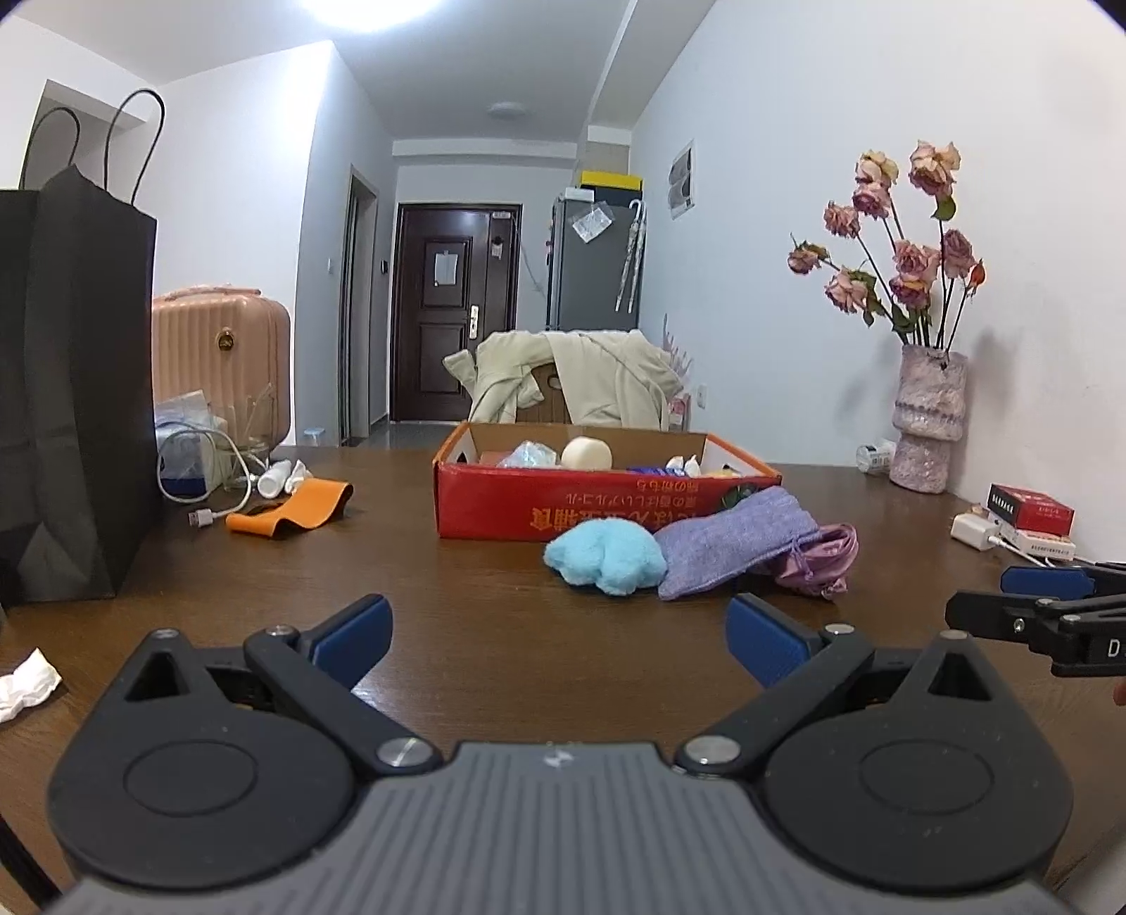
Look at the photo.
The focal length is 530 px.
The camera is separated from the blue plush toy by 389 mm.
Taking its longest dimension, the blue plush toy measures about 93 mm.
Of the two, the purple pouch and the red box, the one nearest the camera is the purple pouch.
